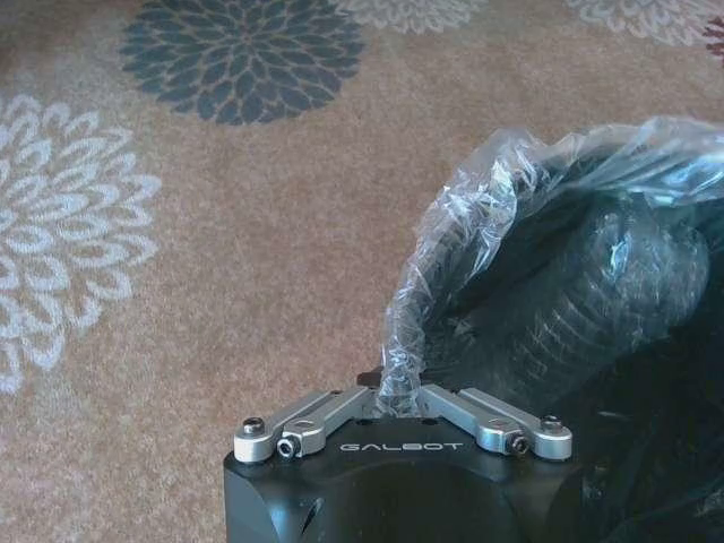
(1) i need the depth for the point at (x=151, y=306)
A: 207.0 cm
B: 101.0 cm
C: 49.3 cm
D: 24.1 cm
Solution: C
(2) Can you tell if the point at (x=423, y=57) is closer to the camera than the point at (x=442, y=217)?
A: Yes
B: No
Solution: B
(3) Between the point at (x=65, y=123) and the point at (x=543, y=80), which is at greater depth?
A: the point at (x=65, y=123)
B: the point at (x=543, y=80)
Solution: B
